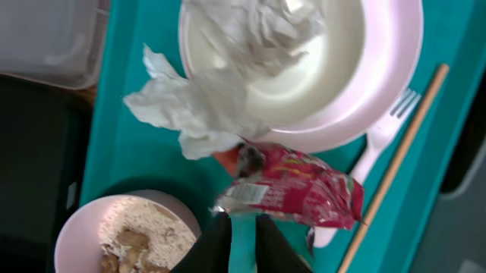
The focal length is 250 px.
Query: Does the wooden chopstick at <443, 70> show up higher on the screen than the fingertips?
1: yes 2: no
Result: 1
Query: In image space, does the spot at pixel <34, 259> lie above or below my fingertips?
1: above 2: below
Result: 2
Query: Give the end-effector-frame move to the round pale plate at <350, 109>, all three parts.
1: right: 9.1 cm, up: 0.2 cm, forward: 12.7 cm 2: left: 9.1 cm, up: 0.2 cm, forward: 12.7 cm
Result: 1
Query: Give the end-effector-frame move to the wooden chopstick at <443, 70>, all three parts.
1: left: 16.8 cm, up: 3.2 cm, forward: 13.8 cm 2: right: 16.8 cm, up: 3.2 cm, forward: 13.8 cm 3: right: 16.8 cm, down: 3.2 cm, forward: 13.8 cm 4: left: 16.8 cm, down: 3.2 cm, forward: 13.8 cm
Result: 2
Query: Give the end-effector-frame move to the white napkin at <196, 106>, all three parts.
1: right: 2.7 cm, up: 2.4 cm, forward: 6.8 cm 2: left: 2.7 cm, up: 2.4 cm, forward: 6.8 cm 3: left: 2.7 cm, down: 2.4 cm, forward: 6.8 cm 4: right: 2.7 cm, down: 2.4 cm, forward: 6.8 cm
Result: 2
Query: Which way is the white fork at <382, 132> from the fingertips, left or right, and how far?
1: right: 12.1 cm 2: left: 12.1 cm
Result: 1
